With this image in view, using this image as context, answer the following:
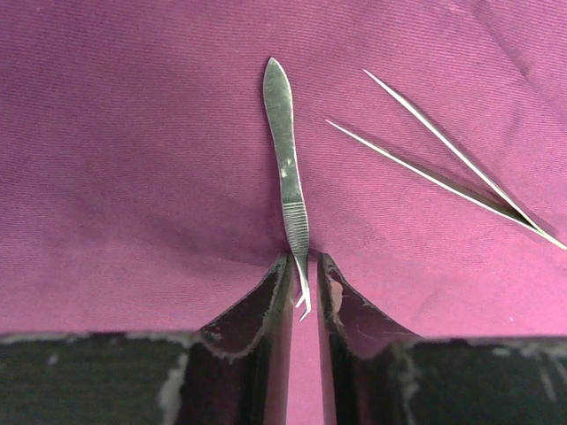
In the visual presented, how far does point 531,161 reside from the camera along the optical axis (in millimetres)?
135

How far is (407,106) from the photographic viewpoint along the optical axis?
113 millimetres

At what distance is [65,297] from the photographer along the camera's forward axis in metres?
0.141

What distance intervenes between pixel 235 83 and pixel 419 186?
0.241 feet

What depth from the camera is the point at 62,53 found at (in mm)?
93

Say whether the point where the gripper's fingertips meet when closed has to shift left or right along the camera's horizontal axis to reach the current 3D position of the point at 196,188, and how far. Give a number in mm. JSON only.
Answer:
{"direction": "left", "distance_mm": 35}

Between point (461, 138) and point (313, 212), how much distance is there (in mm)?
56

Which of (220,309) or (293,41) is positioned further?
(220,309)

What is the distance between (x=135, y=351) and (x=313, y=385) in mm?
195

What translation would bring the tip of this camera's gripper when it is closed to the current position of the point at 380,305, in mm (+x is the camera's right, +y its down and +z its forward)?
(37, 24, 26)

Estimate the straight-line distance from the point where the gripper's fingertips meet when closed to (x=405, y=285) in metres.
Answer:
0.052

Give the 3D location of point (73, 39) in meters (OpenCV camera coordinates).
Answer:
(-0.048, -0.040, 0.091)

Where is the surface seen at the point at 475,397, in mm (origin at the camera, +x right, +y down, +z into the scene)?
(15, 15, 29)

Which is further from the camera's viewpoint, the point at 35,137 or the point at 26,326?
the point at 26,326

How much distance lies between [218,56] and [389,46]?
46mm

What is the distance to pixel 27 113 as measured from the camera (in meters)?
0.100

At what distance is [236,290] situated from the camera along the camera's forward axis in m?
0.153

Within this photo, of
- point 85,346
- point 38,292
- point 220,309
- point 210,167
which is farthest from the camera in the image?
point 220,309

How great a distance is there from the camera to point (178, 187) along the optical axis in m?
0.120

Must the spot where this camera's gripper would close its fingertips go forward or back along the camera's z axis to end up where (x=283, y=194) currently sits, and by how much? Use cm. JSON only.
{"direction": "back", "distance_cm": 2.4}

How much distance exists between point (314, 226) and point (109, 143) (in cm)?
7.0

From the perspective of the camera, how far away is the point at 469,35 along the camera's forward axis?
10.4 cm

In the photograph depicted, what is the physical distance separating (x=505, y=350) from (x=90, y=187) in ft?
0.374

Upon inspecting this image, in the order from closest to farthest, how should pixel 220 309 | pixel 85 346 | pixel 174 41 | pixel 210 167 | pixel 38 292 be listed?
pixel 85 346
pixel 174 41
pixel 210 167
pixel 38 292
pixel 220 309

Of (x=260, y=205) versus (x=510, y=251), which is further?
(x=510, y=251)

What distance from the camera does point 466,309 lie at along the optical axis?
189 millimetres

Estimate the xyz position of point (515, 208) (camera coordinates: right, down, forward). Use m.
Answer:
(0.095, -0.002, 0.150)
